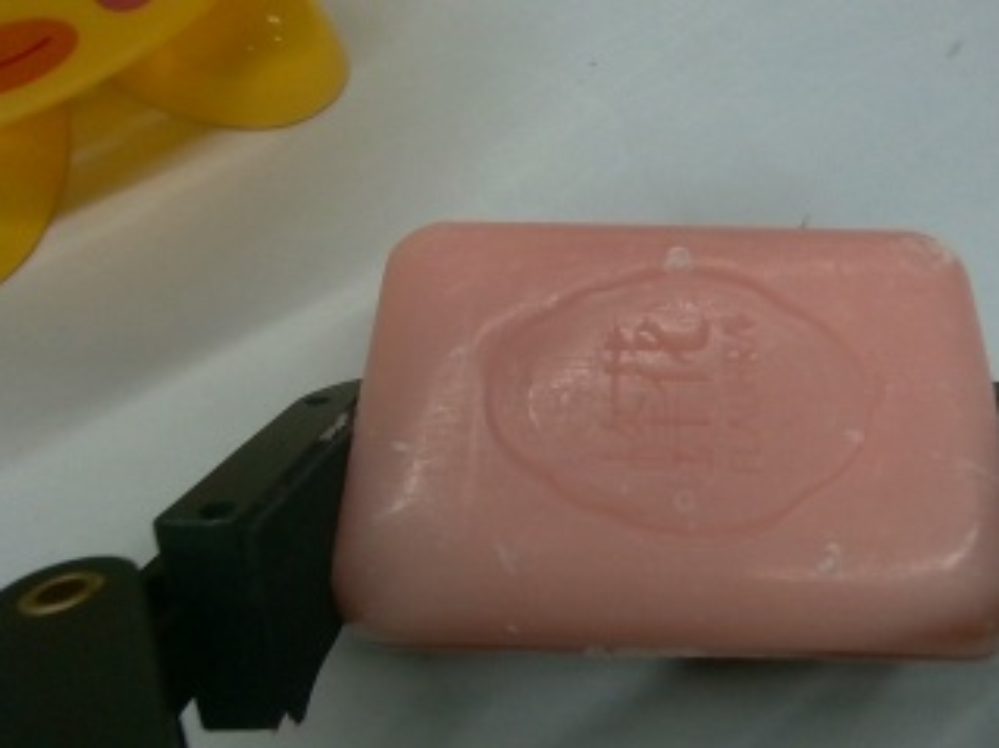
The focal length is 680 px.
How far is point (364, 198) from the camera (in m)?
0.121
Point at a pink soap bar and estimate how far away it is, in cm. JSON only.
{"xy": [678, 467], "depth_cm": 6.6}
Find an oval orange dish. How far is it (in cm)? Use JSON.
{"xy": [233, 64], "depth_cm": 11.6}
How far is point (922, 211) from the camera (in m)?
0.121
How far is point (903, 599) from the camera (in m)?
0.063
